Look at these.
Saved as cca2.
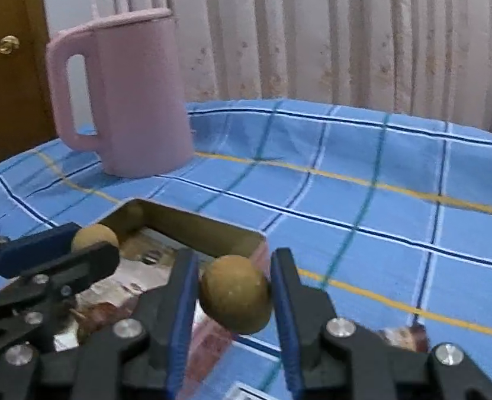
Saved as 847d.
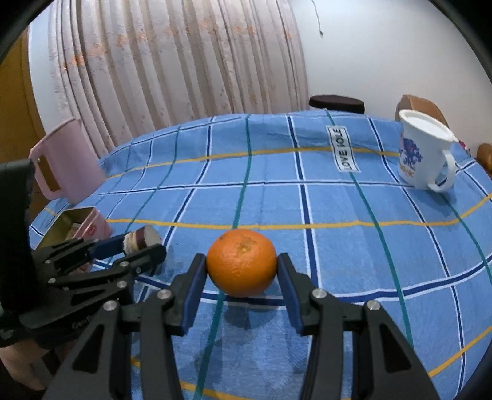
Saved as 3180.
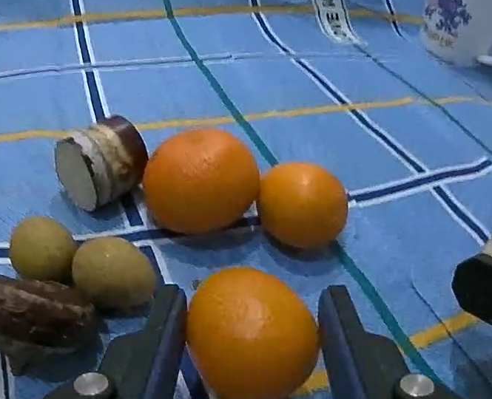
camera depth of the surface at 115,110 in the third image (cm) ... 25.0
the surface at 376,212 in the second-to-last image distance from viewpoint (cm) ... 17.0
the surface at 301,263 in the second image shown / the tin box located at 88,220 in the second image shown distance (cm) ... 26.4
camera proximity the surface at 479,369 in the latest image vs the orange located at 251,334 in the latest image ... orange located at 251,334 in the latest image
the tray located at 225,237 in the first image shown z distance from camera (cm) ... 29.7
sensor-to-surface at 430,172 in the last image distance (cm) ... 24.0
